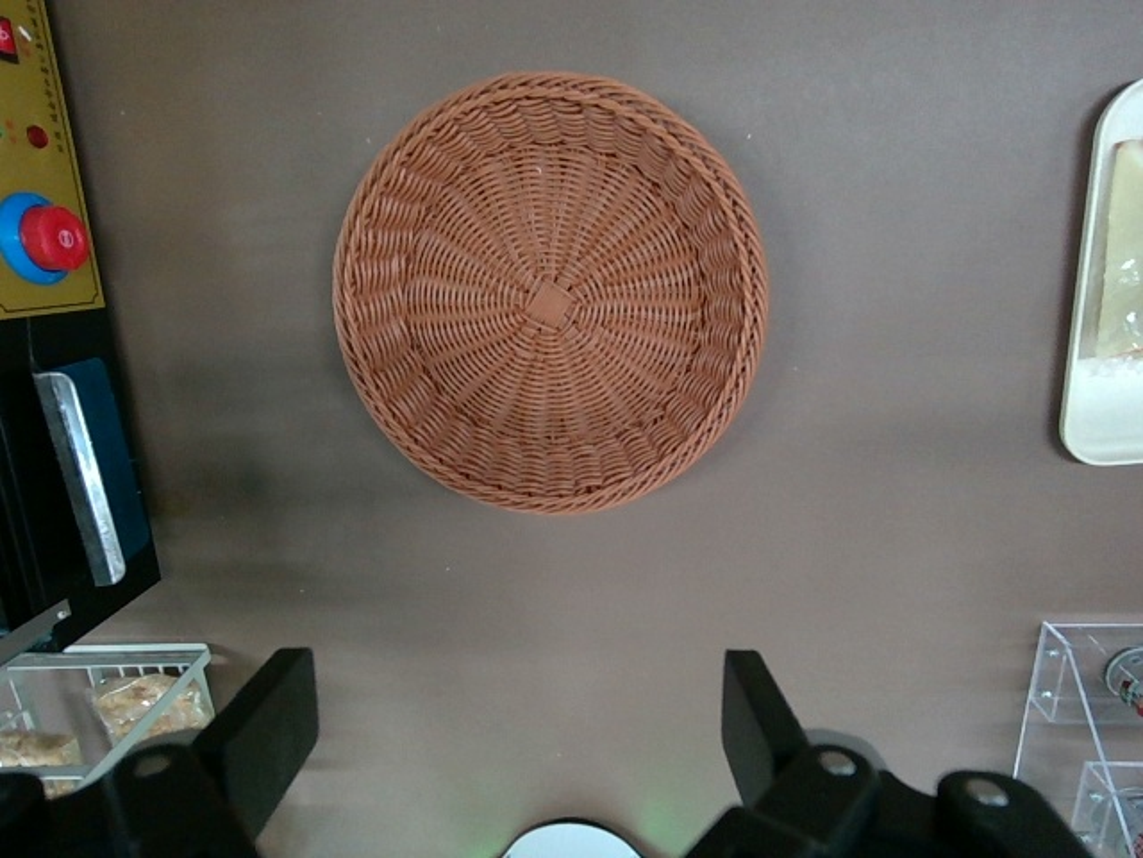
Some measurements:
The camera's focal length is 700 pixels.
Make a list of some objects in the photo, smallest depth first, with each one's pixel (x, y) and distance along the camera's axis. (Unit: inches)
1. brown wicker basket: [550, 290]; 19.6 in
2. white plastic tray: [1102, 399]; 19.8 in
3. clear acrylic rack: [1081, 742]; 23.6 in
4. clear plastic food package: [120, 703]; 24.3 in
5. white plastic basket: [38, 692]; 25.7 in

